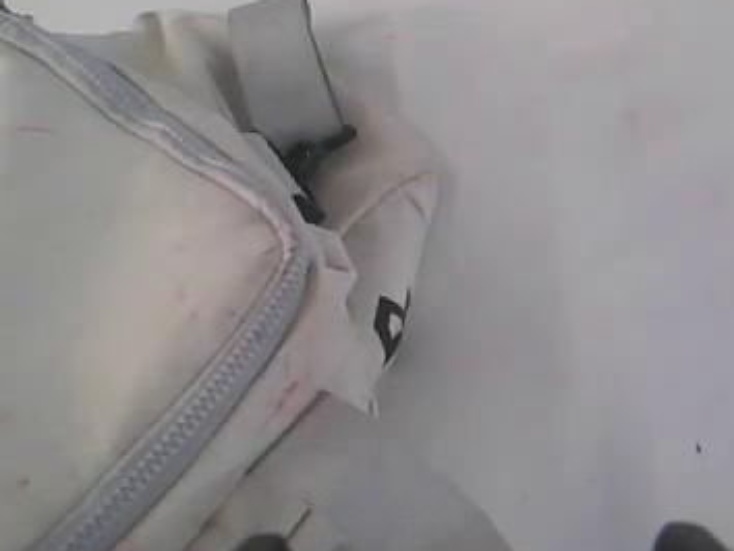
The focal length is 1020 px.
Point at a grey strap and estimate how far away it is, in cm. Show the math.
Pixel: (289, 100)
Opposite edges: (239, 86), (323, 61)
Apparent span = sqrt((323 - 239)^2 + (86 - 61)^2) = 88 px
Real span ≈ 3.8 cm
Distance = focal length * real span / apparent span = 1020 * 3.8 / 88 = 44.0 cm
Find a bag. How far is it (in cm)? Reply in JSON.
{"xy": [86, 363], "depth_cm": 31.4}
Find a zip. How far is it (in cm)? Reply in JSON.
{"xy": [168, 448], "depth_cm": 29.5}
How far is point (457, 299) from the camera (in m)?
0.428
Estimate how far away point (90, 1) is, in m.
0.619
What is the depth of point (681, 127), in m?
0.435
